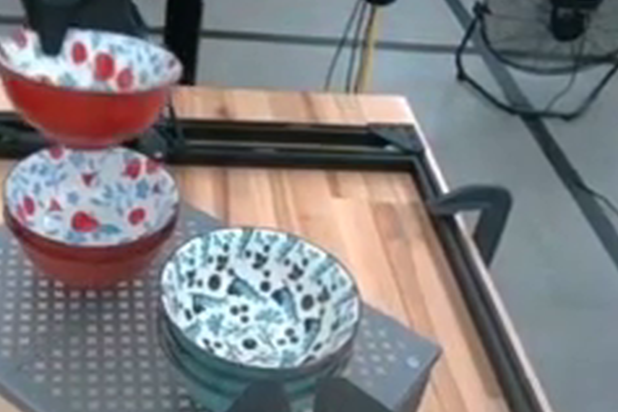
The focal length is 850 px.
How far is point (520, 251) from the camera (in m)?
2.29
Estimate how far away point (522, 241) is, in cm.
233.1
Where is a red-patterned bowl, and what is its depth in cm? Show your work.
Pixel: (89, 92)
Endpoints: (6, 88), (170, 88)
Size in pixels = 170 − 6 = 164 px
True size ≈ 10.2 cm
Distance = focal length × true size / size in pixels = 850 × 10.2 / 164 = 52.9 cm
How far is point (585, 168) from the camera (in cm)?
264.6
